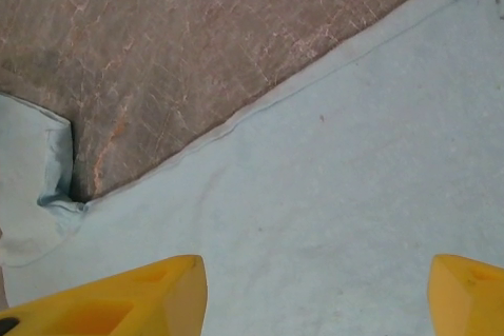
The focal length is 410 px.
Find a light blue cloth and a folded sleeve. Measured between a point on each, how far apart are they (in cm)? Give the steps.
Light blue cloth: pixel (395, 175), depth ≈ 21.0 cm
Folded sleeve: pixel (26, 175), depth ≈ 42.0 cm
Difference across the image ≈ 33.9 cm
Depth difference = 42.0 - 21.0 = 21.0 cm
Distance = sqrt(difference across the image^2 + depth difference^2) = sqrt(33.9^2 + 21.0^2) = 39.9 cm
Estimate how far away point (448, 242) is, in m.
0.200
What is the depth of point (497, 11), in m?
0.176
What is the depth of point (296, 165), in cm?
24.2
